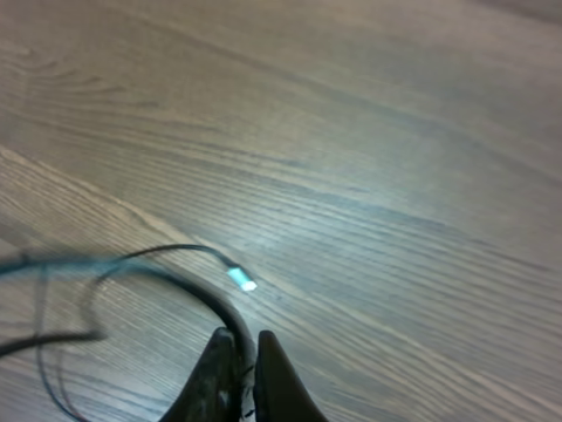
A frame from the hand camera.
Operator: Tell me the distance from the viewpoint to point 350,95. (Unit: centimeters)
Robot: 42.6
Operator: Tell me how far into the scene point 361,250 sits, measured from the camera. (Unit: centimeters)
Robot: 40.0
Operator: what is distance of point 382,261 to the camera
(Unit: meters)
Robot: 0.398
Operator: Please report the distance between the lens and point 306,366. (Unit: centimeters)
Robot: 38.5
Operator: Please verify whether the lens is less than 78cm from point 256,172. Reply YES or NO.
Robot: YES.
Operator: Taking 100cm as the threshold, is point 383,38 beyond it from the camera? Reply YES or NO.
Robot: NO.
